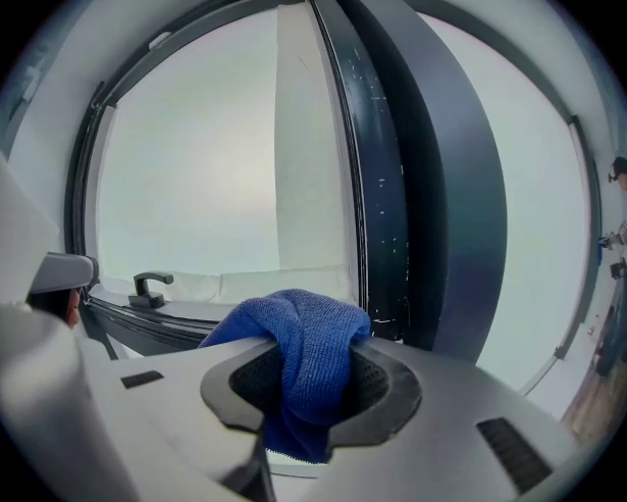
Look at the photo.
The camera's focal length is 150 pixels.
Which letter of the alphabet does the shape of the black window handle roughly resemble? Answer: An L on its side
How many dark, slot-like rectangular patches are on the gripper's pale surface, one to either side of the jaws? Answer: There are two dark patches.
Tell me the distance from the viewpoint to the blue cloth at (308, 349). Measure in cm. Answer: Maybe 7.5 cm.
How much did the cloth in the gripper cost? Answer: Can't tell from the photo
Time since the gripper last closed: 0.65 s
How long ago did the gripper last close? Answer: 0.65 s
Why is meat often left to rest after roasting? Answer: Resting helps the meat keep more of its juices when it is carved.
